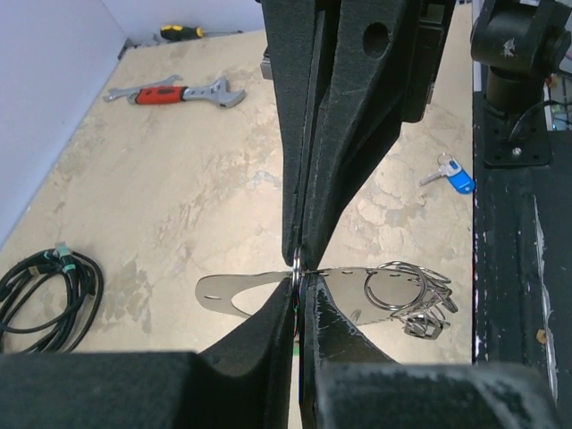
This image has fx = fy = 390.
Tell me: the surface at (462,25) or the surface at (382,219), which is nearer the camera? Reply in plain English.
For the surface at (462,25) versus the surface at (382,219), closer to the camera is the surface at (382,219).

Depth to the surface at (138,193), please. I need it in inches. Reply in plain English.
The surface at (138,193) sits 24.2 inches from the camera.

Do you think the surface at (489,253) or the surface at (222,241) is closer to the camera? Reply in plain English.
In this photo, of the surface at (489,253) and the surface at (222,241), the one closer to the camera is the surface at (489,253).

